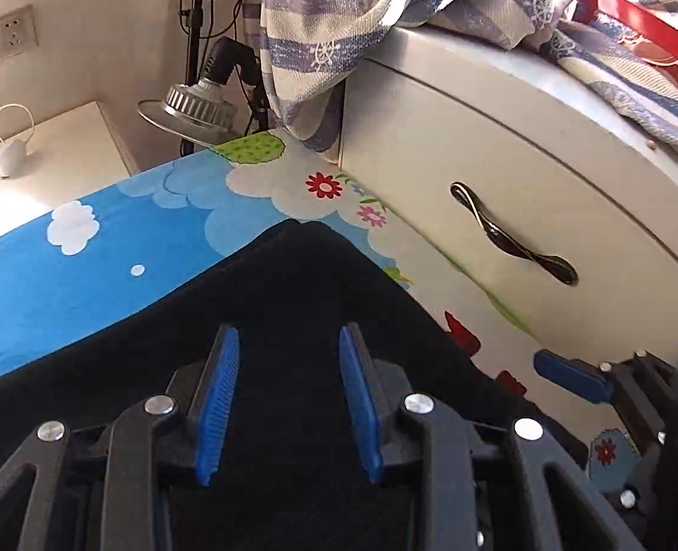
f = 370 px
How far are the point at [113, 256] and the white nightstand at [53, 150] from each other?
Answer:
34.3 cm
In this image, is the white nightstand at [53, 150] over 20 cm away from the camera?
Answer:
yes
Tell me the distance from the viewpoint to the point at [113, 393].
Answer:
15.7 cm
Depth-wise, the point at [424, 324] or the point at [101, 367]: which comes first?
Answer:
the point at [101, 367]
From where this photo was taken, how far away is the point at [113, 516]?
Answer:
4.2 cm
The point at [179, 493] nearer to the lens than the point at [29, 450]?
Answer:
no
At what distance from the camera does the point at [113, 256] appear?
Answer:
28.1 cm
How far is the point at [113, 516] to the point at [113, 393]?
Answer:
14.1 cm
